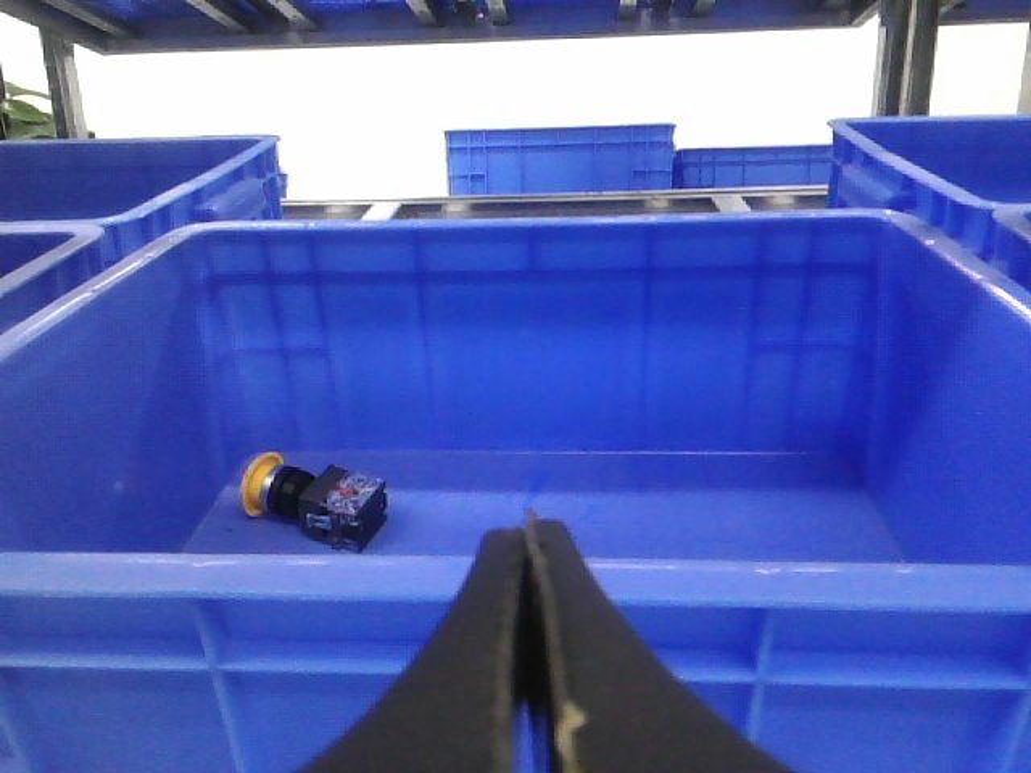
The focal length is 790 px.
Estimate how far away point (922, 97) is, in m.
1.85
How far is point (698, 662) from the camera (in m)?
0.20
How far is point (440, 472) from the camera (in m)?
0.52
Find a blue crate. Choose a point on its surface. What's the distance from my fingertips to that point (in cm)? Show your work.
Where the fingertips would meet: pixel (531, 585), depth ≈ 11.7 cm
Blue crate: pixel (571, 160), depth ≈ 149.9 cm
Forward = object depth − fingertip depth = 149.9 − 11.7 = 138.2 cm
Right of the fingertips ≈ 11.0 cm
Down from the fingertips ≈ -42.4 cm
Distance = √(forward² + right² + down²) = √(138.2² + 11.0² + (-42.4)²) = 145.0 cm
